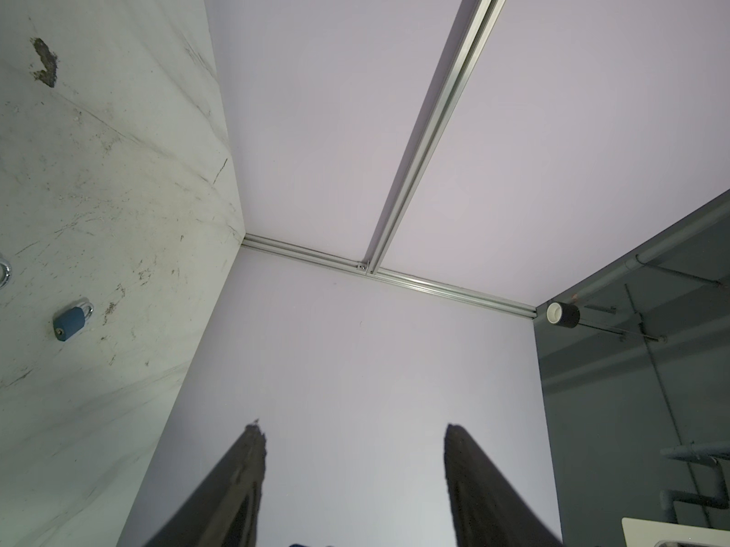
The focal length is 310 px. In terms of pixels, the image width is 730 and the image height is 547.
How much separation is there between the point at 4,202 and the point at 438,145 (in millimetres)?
569

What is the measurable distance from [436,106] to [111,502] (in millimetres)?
798

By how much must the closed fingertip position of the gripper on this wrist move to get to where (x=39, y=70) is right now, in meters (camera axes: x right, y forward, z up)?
(-0.256, 0.142, 0.201)

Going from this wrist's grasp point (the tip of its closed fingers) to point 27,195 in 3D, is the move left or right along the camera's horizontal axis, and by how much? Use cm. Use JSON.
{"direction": "left", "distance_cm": 27.8}

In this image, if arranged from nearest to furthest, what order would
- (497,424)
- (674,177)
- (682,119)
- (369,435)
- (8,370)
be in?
(8,370)
(682,119)
(674,177)
(369,435)
(497,424)

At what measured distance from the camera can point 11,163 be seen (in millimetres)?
232

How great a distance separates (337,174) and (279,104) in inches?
6.92

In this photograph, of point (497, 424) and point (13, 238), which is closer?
point (13, 238)

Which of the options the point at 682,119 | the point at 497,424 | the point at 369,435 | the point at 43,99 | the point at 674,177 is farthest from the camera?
the point at 497,424

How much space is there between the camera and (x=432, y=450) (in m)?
0.787

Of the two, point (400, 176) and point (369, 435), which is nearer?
point (400, 176)

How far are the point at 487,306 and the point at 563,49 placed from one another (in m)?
0.700

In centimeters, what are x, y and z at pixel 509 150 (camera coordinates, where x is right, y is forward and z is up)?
(26.4, 56.5, 21.1)

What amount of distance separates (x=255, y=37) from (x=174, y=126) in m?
0.192

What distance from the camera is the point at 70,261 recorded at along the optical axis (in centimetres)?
30.6

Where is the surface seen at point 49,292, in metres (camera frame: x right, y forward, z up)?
(-0.304, 0.291, -0.017)

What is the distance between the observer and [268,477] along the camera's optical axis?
69.2 cm

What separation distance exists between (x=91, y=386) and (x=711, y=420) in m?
2.413

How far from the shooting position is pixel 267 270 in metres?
0.906

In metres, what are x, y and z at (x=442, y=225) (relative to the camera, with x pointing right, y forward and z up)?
(0.189, 0.757, 0.110)

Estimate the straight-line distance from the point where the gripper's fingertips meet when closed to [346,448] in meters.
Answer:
0.741

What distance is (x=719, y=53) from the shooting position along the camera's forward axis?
41.2 cm

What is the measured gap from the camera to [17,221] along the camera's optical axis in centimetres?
24.6

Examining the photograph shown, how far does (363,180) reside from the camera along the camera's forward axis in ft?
2.262

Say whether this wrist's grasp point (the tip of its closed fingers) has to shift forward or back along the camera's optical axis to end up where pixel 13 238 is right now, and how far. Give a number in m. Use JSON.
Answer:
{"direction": "forward", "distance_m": 0.152}

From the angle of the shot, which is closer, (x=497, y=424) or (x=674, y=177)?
(x=674, y=177)

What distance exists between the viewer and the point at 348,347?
0.858m
